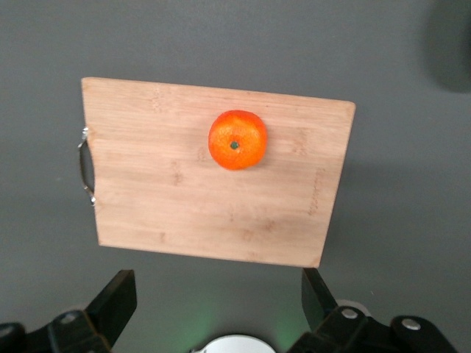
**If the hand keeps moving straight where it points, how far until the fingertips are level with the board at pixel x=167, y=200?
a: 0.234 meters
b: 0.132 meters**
a: 0.234 meters

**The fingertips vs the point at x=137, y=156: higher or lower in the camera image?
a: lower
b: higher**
a: lower

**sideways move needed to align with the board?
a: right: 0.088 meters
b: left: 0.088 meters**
b: left: 0.088 meters

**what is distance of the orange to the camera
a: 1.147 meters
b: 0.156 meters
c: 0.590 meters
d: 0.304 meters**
d: 0.304 meters

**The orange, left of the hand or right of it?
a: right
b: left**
a: right

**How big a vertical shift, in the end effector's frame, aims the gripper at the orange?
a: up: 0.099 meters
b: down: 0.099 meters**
a: up: 0.099 meters

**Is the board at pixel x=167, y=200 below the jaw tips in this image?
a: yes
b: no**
b: no

